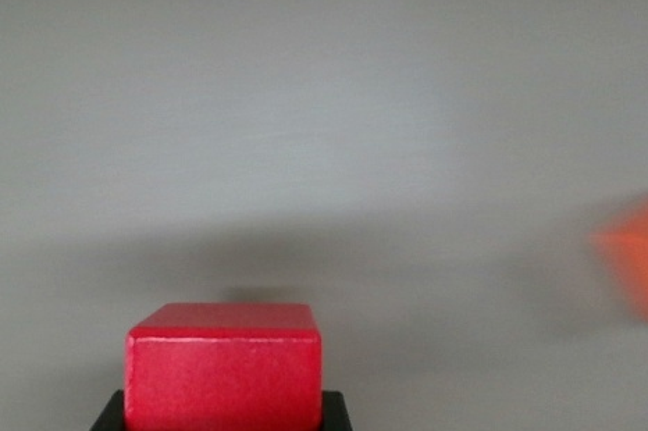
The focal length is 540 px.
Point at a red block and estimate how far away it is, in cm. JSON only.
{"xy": [223, 377], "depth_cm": 13.2}
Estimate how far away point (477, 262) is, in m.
0.257
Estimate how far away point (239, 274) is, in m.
0.257
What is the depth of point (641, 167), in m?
0.256
